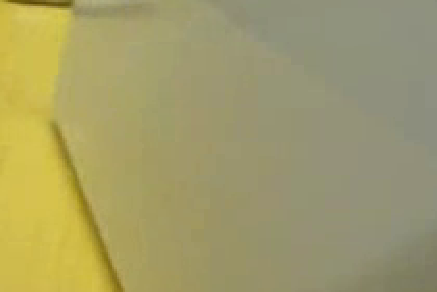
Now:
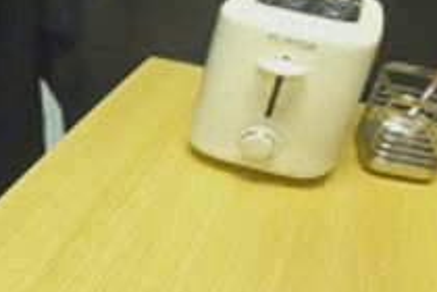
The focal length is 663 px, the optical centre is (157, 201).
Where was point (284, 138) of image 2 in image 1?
out of view
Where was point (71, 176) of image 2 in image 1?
out of view
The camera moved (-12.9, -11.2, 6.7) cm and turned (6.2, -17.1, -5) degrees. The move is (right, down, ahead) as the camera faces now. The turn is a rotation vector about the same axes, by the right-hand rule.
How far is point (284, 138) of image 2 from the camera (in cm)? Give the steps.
Same point in image 1: out of view, so can't triangulate
Depth ≈ 50.1 cm
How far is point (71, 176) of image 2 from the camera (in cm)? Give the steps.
Same point in image 1: out of view, so can't triangulate
Depth ≈ 50.1 cm
